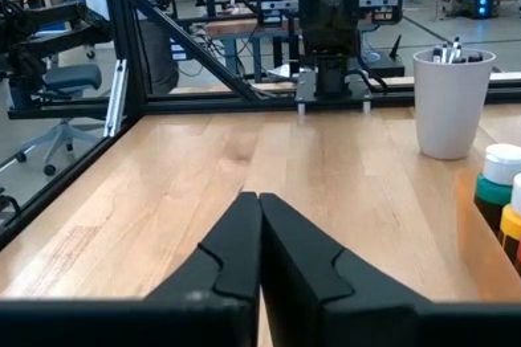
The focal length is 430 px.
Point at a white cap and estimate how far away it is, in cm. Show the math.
Position in the image: (507, 156)
Endpoints: (502, 184), (509, 144)
Size in the image = √((509 − 502)² + (184 − 144)²) = 41 px
Physical size ≈ 3.1 cm
Depth = focal length × physical size / size in the image = 430 × 3.1 / 41 = 32.5 cm
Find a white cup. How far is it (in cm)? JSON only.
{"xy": [451, 84], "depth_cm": 47.9}
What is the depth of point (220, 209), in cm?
47.3
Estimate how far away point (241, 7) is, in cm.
232.6
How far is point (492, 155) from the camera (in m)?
0.31
